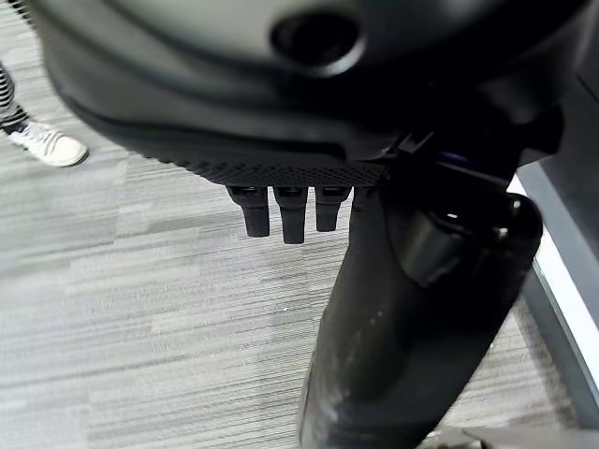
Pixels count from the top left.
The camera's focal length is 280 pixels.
The estimated depth of the spot at column 148, row 238 from the camera is 67.2 centimeters.
As far as I can tell, the spot at column 585, row 349 is 44.9 centimeters from the camera.
Between the spot at column 123, row 422 and the spot at column 121, row 273, the one that lies farther from the camera is the spot at column 121, row 273.
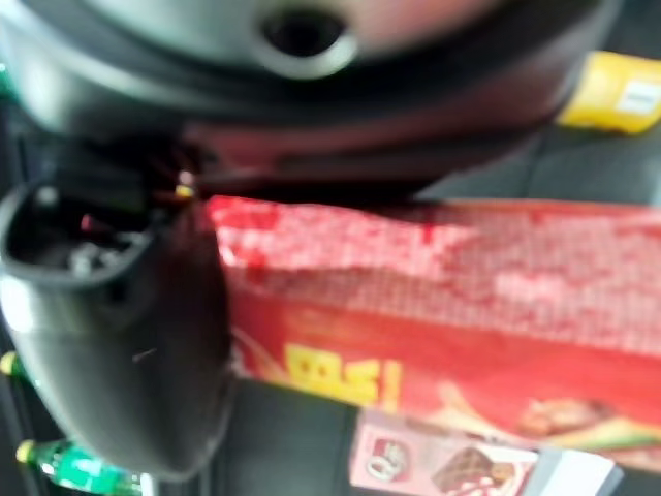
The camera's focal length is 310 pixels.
The estimated depth of the spot at column 340, row 150 from the camera is 5.3 centimeters.
As far as I can tell, the spot at column 162, row 92 is 4.3 centimeters from the camera.
Between the spot at column 295, row 272 and the spot at column 169, row 176, the one that lies farther from the camera is the spot at column 295, row 272.
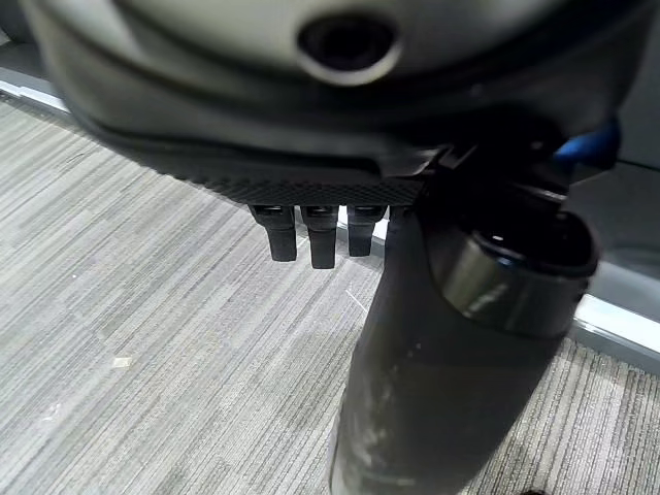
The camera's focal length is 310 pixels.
The estimated depth of the spot at column 292, row 291 from the camera is 63.4 centimeters.
As far as I can tell, the spot at column 39, row 187 is 100.2 centimeters from the camera.
Between the spot at column 285, row 390 and the spot at column 262, row 296, the one that lies farther from the camera is the spot at column 262, row 296.
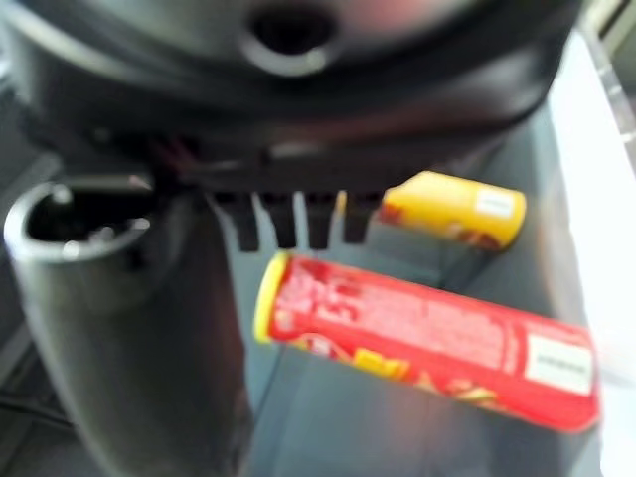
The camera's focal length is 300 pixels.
The estimated depth of the spot at column 446, row 104 from the camera is 4.7 centimeters.
As far as I can tell, the spot at column 499, row 229 is 23.5 centimeters from the camera.
Between the spot at column 228, row 201 and the spot at column 530, row 252, the one that lies farther from the camera is the spot at column 530, row 252.
